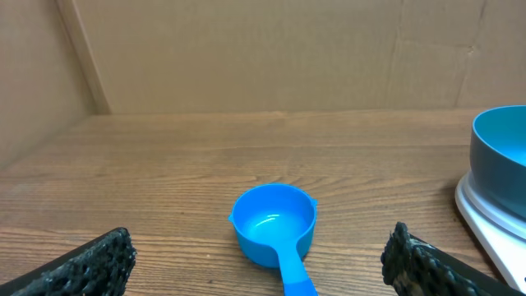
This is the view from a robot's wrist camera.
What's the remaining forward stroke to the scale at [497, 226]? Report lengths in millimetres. roughly 133mm
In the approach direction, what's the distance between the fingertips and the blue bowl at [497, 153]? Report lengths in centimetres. roughly 14.5cm
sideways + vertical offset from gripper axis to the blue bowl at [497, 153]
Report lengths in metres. right: 0.214m / down: 0.038m
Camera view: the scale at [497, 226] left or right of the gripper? right
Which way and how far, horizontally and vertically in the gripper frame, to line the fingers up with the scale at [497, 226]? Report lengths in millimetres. right: 235mm / down: 114mm
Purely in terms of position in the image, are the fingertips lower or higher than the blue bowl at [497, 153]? lower
